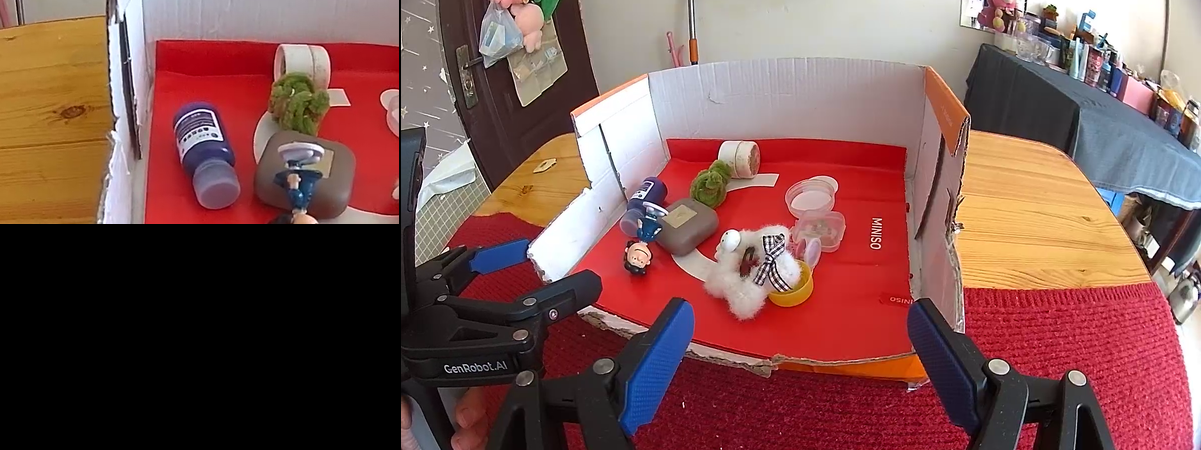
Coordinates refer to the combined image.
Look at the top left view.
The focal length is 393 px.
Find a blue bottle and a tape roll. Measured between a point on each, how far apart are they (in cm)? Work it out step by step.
Blue bottle: at (205, 156), depth ≈ 18.6 cm
Tape roll: at (304, 63), depth ≈ 23.9 cm
Offset across the image ≈ 8.3 cm
Depth offset = 23.9 − 18.6 = 5.3 cm
Distance = √(offset across the image² + depth offset²) = √(8.3² + 5.3²) = 9.8 cm
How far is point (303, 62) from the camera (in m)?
0.24
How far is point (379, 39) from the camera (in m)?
0.28
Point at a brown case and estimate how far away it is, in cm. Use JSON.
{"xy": [335, 193], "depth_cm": 17.9}
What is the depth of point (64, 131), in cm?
23.5
